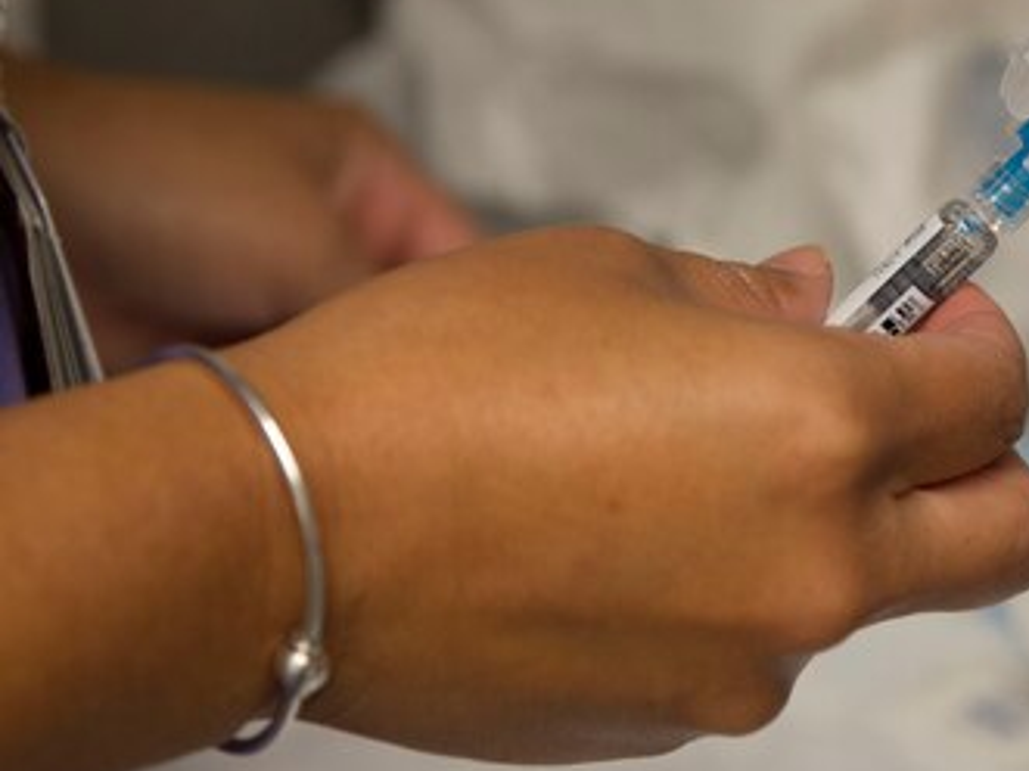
Guess how far the silver bangle bracelet is from the lens. -> 677 mm
Guess how far the syringe barrel is from the lens. -> 761 mm
Guess how far the point at <181, 614> is from the lens. -> 662 mm
Guess how far the point at <408, 676> is from the lens. -> 688 mm
Guess how far the point at <520, 669> is from the lens. -> 694 mm
Guess how far the point at <629, 365> is from the lens. -> 689 mm
What is the Euclidean distance between the silver bangle bracelet @ <309, 632> and the syringe barrel @ <921, 272>? -> 137 mm
